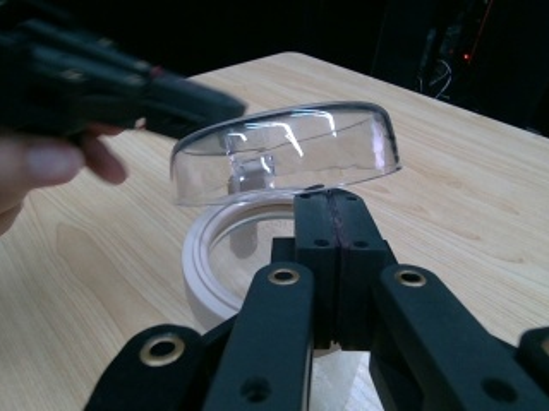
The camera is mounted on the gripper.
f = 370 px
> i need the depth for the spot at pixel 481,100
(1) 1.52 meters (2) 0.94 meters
1
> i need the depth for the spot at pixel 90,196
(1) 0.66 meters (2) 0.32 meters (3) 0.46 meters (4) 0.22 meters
2
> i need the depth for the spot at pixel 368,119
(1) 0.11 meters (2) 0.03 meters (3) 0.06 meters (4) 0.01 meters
1
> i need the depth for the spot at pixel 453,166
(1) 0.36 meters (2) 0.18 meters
1
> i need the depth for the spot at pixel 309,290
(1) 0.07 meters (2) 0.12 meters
1
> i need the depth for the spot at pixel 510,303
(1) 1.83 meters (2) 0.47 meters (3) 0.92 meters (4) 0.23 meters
4
